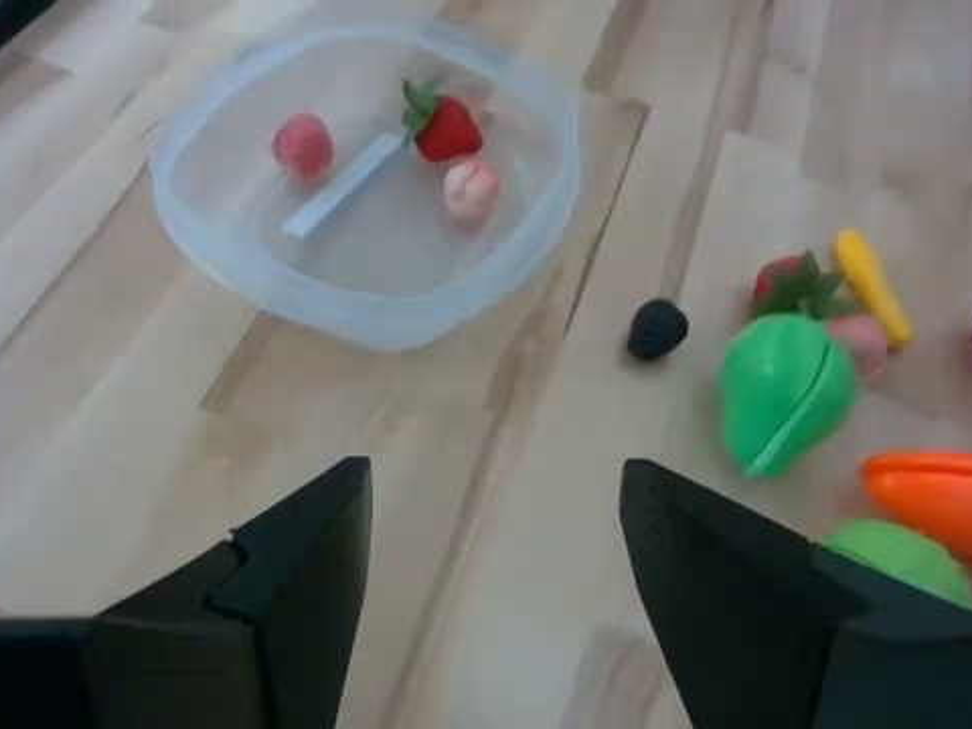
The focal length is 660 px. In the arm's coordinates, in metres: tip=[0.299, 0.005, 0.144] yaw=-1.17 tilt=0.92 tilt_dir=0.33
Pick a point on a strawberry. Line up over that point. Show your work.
Strawberry: at (446, 124)
Going straight down, the gripper lands at: (435, 644)
Error right in the image ≈ 0.002 m
Error up in the image ≈ 0.226 m
Image right, in the arm's axes = (cos(yaw), sin(yaw)) = (cos(-1.17), sin(-1.17)) = (0.390, -0.921)
Image up, in the arm's axes = (-sin(yaw), cos(yaw)) = (0.921, 0.390)
Move = error right × image right + error up × image up = 0.002 × (0.390, -0.921) + 0.226 × (0.921, 0.390) = (0.209, 0.086) m
Target = tip + move = (0.299, 0.005) + (0.209, 0.086) = (0.508, 0.091) m
Distance to move = √(0.209² + 0.086²) = 0.226 m
Lined up before the move (within 0.02 m)? 0.226 ≥ 0.02, so no
